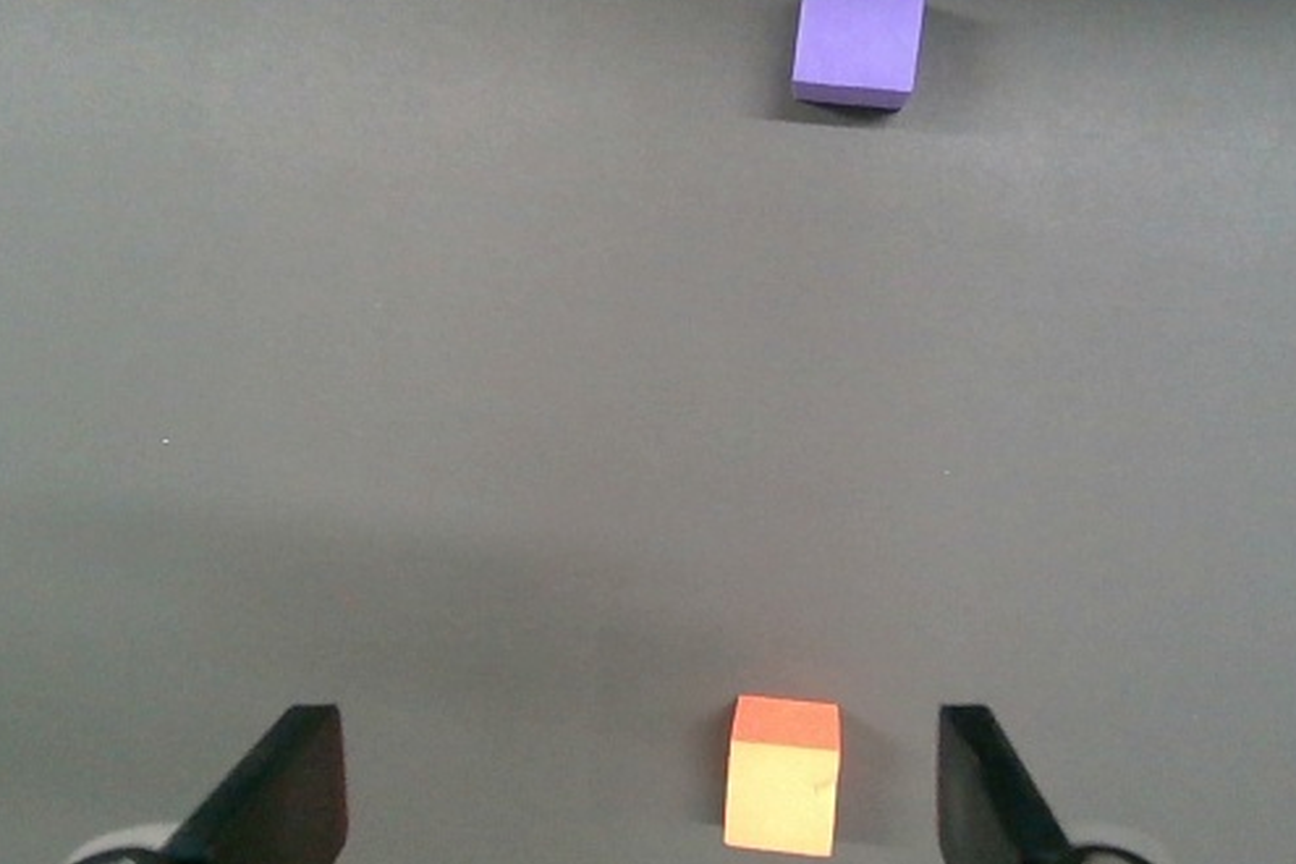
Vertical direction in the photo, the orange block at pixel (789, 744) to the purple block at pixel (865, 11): up.
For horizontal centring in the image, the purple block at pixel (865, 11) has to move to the left.
